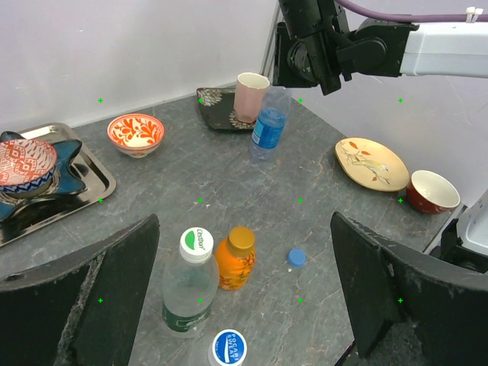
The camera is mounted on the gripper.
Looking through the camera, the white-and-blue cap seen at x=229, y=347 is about 244 millimeters away.
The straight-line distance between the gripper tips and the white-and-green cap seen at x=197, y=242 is 148 millimeters.
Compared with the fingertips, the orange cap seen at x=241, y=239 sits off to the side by 8 millimeters left.
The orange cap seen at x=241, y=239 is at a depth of 427 millimeters.
